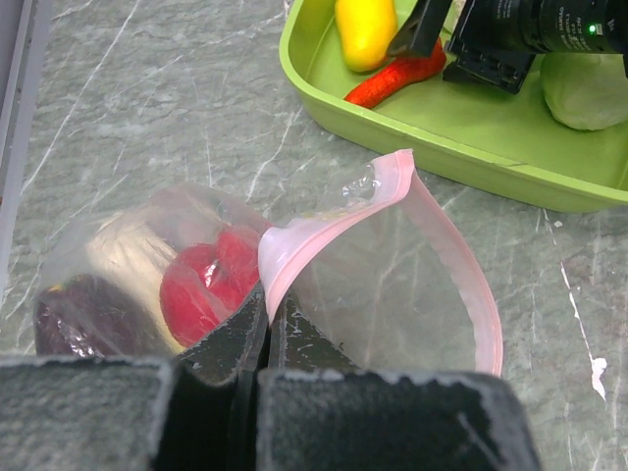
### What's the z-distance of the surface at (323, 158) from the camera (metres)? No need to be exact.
It's 0.42 m away.

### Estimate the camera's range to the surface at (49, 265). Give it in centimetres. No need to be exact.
37 cm, roughly.

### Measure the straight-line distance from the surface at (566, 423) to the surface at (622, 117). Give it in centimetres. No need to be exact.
About 27 cm, straight-line.

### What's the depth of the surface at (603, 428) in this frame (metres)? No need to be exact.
About 0.34 m.

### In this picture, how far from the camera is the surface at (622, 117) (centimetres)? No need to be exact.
38 cm.

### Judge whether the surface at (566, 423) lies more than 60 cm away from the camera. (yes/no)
No.

